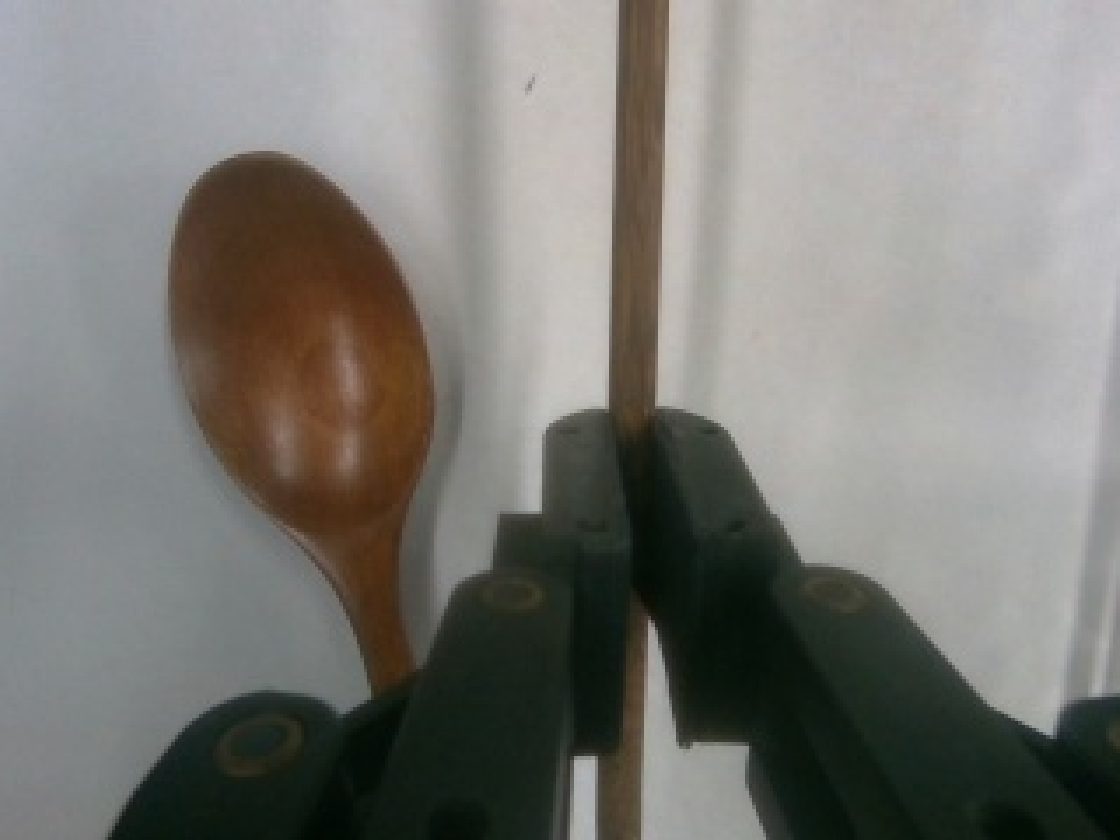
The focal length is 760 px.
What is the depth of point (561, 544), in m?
0.072
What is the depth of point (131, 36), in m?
0.132
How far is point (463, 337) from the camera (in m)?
0.147
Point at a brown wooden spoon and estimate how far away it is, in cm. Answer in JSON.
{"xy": [302, 383], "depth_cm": 12.5}
